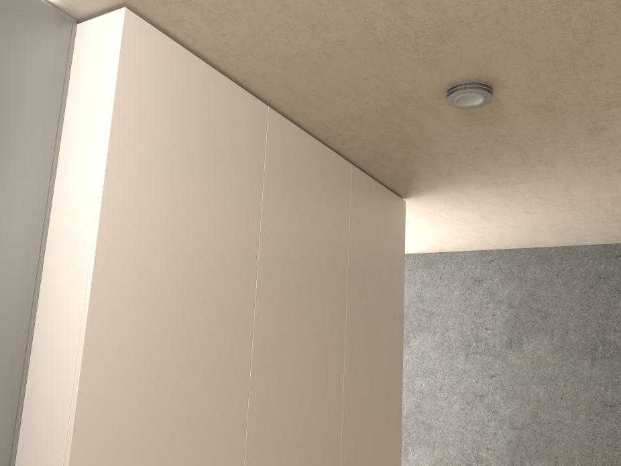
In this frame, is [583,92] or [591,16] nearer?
[591,16]

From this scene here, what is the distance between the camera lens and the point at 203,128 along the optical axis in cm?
214

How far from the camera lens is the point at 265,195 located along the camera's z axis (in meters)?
2.46

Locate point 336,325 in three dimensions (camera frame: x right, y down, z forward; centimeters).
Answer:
(13, 46, 293)

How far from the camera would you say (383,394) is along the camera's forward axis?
337 centimetres

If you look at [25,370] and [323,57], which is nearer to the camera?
[25,370]

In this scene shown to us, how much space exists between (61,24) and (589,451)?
4667 millimetres

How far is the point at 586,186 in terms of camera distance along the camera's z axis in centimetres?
344

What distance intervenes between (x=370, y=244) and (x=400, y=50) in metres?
1.45

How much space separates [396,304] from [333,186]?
1.00 m

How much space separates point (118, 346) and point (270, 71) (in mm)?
1154

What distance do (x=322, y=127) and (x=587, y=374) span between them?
3.34 m

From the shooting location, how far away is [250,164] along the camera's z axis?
2.38 meters

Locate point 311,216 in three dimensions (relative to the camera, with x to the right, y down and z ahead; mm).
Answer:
(4, -78, 2782)

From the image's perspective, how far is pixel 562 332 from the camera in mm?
4899

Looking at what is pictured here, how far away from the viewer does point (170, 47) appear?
2.02m

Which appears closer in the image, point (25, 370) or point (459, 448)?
point (25, 370)

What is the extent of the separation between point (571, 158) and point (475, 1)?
1517mm

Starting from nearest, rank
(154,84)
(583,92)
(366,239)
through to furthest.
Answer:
1. (154,84)
2. (583,92)
3. (366,239)

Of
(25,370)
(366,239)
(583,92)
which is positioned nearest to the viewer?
(25,370)

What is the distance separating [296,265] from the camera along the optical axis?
2.63 metres

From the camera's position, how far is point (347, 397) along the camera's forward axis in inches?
117

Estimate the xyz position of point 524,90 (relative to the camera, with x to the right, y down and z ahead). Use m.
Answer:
(0.83, -0.55, 2.31)
